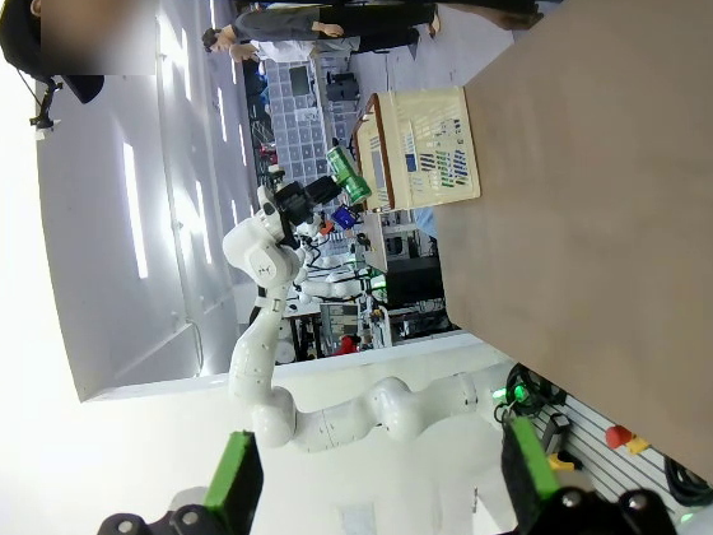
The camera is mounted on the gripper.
Say the depth of the spot at column 461, row 49.
2.83 metres.
Would the spot at column 481, row 93 be farther from the viewpoint than the spot at column 442, row 251?
No.
For this image, determine the depth of the spot at column 709, row 391.
0.36 metres.
Taking the spot at column 465, row 38 as the reference, how far behind it is the spot at column 394, row 19 in depth?
0.44 metres.
Work out how far the spot at column 92, row 372 is from the camera's viewpoint.
2.23 metres.
How far is it from the spot at column 92, row 372 over to the spot at column 442, row 251?
2.05 metres.
